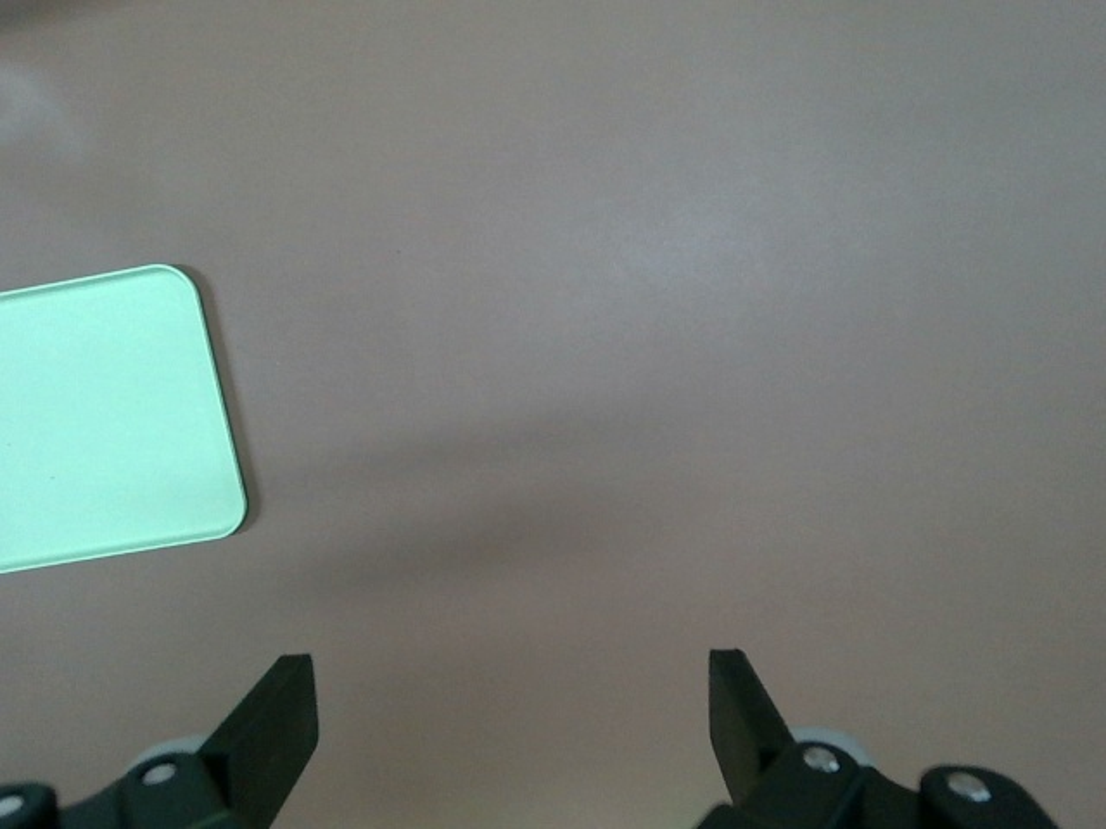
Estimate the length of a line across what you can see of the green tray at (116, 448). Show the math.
Physical size ≈ 26.7 cm
Edge pixels: (82, 278), (125, 551)
Apparent size = sqrt((125 - 82)^2 + (551 - 278)^2) = 276 px
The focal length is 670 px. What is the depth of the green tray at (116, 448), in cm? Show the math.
Depth = focal length * physical size / apparent size = 670 * 26.7 / 276 = 64.8 cm
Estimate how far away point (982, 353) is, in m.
0.603
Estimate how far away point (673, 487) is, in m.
0.631
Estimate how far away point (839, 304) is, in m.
0.603
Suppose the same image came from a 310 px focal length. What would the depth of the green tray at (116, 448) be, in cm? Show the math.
Depth = focal length * physical size / apparent size = 310 * 26.7 / 276 = 30.0 cm
